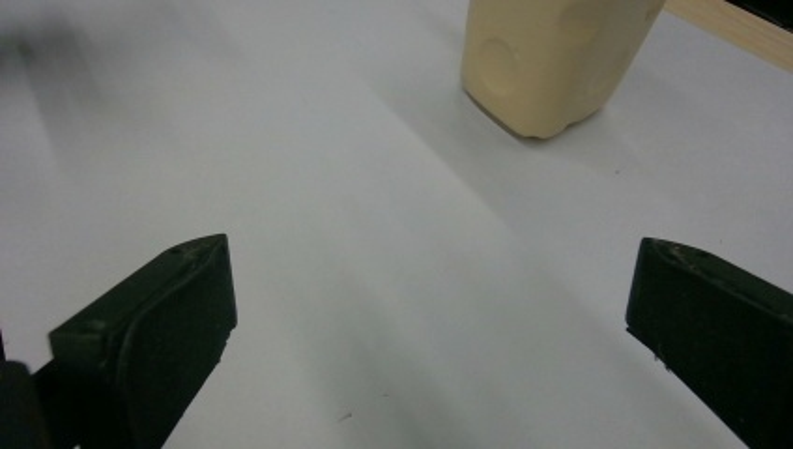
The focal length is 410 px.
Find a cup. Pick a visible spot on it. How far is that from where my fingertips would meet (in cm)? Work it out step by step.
Where the fingertips would meet: pixel (427, 247), depth ≈ 11.2 cm
Cup: pixel (552, 60), depth ≈ 20.3 cm
Ahead = object depth - fingertip depth = 20.3 - 11.2 = 9.1 cm
Right of the fingertips ≈ 7.0 cm
Down from the fingertips ≈ -8.8 cm
Straight-line distance = √(ahead² + right² + down²) = √(9.1² + 7.0² + (-8.8)²) = 14.5 cm
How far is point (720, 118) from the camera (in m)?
0.267
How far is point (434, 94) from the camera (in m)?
0.283
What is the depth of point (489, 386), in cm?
18.2
